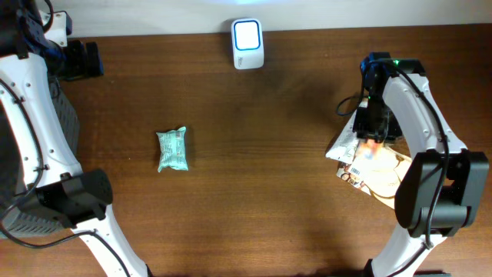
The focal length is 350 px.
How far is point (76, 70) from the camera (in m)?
0.65
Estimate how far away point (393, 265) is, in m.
0.61
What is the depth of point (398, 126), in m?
0.76
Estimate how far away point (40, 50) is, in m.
0.51
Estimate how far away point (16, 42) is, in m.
0.47
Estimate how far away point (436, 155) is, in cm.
47.4
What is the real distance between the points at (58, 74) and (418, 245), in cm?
67.2
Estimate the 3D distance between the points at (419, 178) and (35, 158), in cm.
52.0
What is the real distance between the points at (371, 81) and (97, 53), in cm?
51.6
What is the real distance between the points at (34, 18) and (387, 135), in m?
0.69
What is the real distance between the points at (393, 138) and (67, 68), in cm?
67.3
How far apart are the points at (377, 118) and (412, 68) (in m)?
0.14
